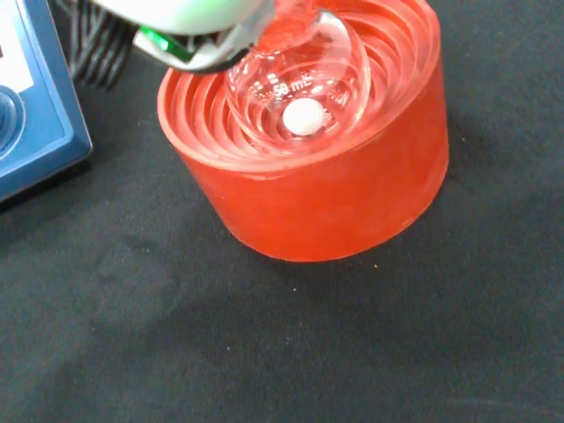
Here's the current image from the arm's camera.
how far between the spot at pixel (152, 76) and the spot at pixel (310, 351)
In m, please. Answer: About 0.180 m.
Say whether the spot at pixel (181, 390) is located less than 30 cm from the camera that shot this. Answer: Yes.
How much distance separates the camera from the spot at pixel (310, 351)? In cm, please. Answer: About 16.6 cm.
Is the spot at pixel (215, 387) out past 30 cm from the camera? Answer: No.
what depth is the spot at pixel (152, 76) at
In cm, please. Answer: About 28.3 cm.
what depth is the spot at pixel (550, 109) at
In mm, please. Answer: About 196 mm.
